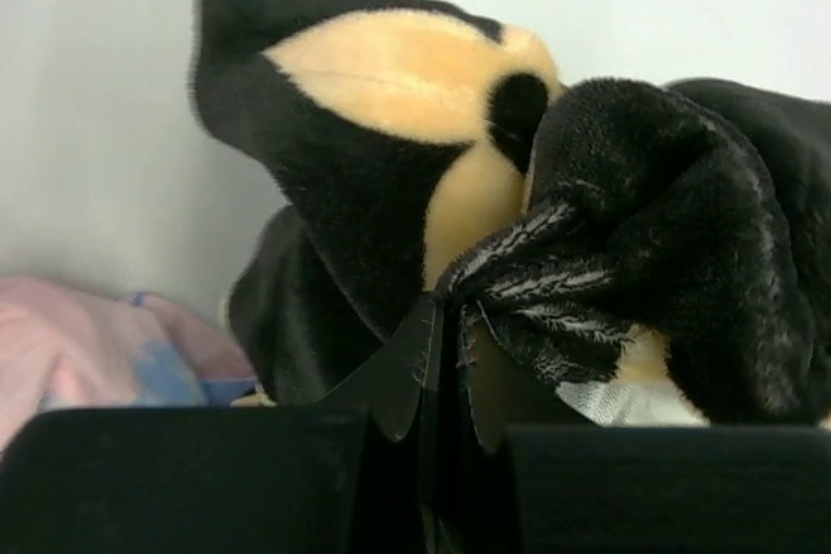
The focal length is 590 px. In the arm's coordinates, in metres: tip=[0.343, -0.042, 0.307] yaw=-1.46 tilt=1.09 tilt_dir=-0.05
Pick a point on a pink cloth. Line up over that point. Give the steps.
Pink cloth: pixel (39, 344)
Spot straight below the gripper: (330, 334)
Error right in the image ≈ -0.163 m
Error up in the image ≈ -0.009 m
Image right, in the arm's axes = (cos(yaw), sin(yaw)) = (cos(-1.46), sin(-1.46)) = (0.111, -0.994)
Image up, in the arm's axes = (-sin(yaw), cos(yaw)) = (0.994, 0.111)
Move = error right × image right + error up × image up = -0.163 × (0.111, -0.994) + (-0.009) × (0.994, 0.111) = (-0.027, 0.161) m
Goal = tip + move = (0.343, -0.042) + (-0.027, 0.161) = (0.316, 0.119) m
Length of the move = √((-0.027)² + 0.161²) = 0.163 m
Already lined up (within 0.02 m)? 0.163 ≥ 0.02, so no
